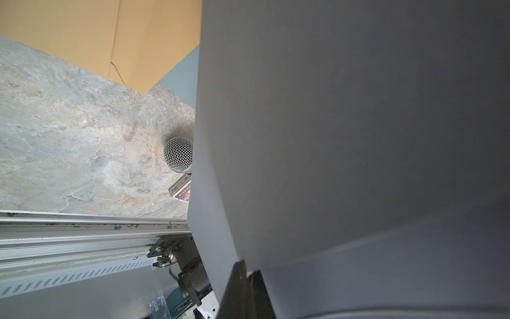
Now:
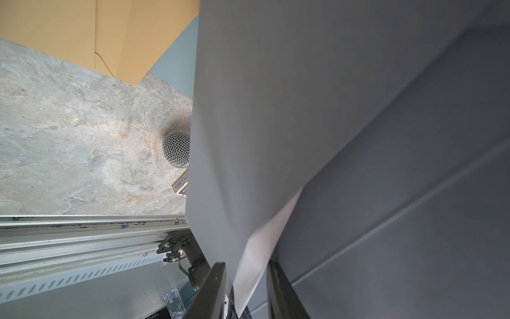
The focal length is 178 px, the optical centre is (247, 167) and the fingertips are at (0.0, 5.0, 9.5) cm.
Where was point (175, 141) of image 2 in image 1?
[177, 147]
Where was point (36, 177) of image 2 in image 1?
[39, 175]
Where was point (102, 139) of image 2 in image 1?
[107, 141]
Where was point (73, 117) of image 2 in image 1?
[83, 119]
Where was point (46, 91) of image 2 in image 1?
[60, 94]
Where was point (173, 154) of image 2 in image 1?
[174, 159]
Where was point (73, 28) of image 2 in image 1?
[94, 40]
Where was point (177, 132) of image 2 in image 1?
[178, 138]
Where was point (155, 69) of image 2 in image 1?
[163, 80]
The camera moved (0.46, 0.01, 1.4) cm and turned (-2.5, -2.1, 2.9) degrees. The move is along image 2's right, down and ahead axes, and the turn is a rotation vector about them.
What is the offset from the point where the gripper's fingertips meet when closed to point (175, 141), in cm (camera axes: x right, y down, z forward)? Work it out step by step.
Same point in image 1: (177, 147)
Lens distortion: small
Corrected for the turn = (177, 147) rotated by (2.5, 2.1, -2.9) degrees = (183, 143)
Parallax in x = 183 - 175 = 8 px, too small to triangulate
Depth ~ 23.7 cm
Right of the camera ~ -9.6 cm
Down from the camera ~ -3.3 cm
Offset = (right, down, depth) - fingertips = (-9.6, -3.3, 23.7) - (0.0, 5.0, 9.5) = (-9.6, -8.3, 14.2) cm
Between the fingers? no
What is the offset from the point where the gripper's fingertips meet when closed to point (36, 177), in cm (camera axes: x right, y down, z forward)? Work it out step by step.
Same point in image 1: (39, 175)
Lens distortion: small
Corrected for the turn = (39, 175) rotated by (2.5, 2.1, -2.9) degrees = (55, 177)
Parallax in x = 55 - 36 = 19 px
Pixels from centre = 55 - 247 = -192 px
Depth = (focal length * move right - pixels from centre * move ahead) / parallax = (178 * 0.46 - (-192) * 1.4) / 19 = (81.88 - (-268.8)) / 19 = 350.68 / 19 = 18.5 cm
Right of the camera ~ -22.0 cm
Down from the camera ~ 0.9 cm
Offset = (right, down, depth) - fingertips = (-22.0, 0.9, 18.5) - (0.0, 5.0, 9.5) = (-22.0, -4.1, 9.0) cm
Between the fingers? no
